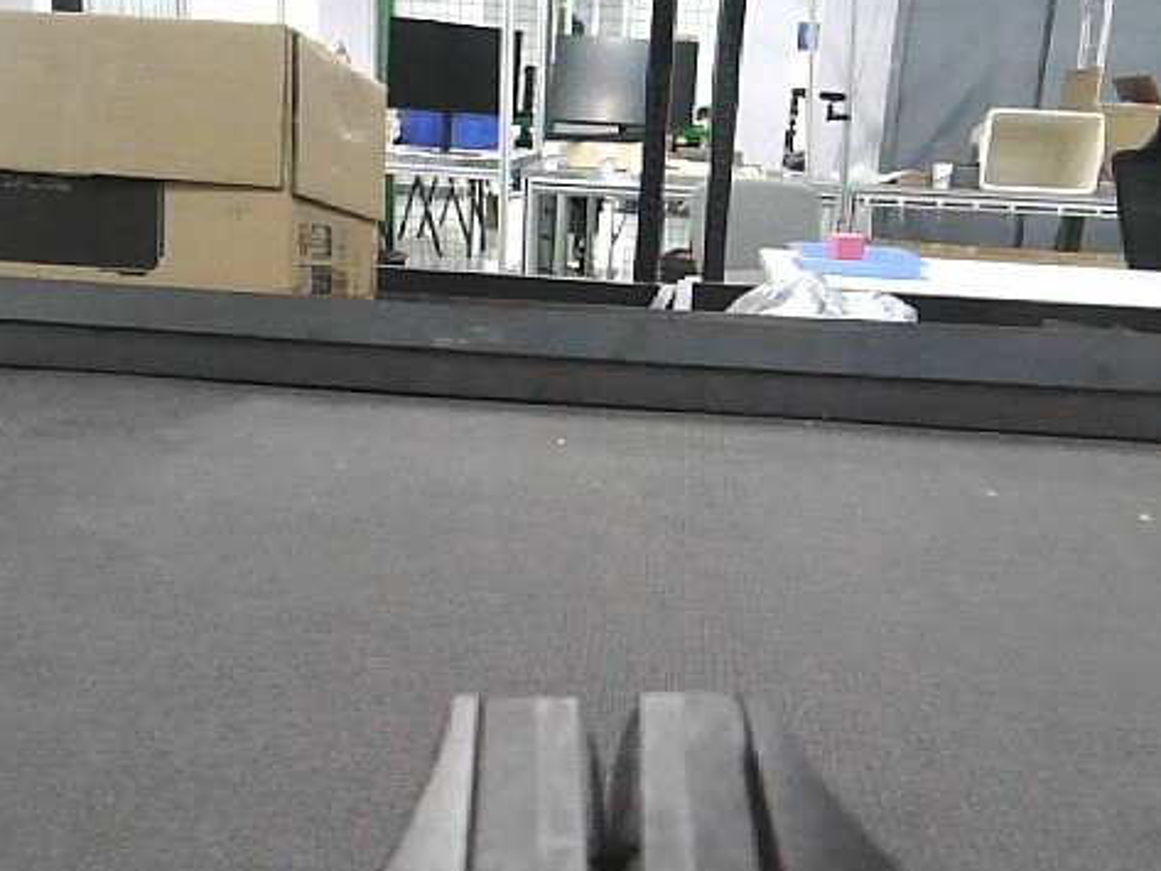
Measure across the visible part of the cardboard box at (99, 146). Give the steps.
Physical span ≈ 20.7 cm
Opposite edges: (92, 279), (107, 17)
Span in the image = √((107 - 92)² + (279 - 17)²) = 262 px
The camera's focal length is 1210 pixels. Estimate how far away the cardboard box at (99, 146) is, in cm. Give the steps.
Depth = focal length × physical span / span in the image = 1210 × 20.7 / 262 = 95.6 cm
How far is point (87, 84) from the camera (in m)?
0.971
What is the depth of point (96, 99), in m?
0.972
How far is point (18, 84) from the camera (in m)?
0.975
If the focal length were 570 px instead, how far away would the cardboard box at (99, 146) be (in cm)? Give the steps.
Depth = focal length × physical span / span in the image = 570 × 20.7 / 262 = 45.0 cm
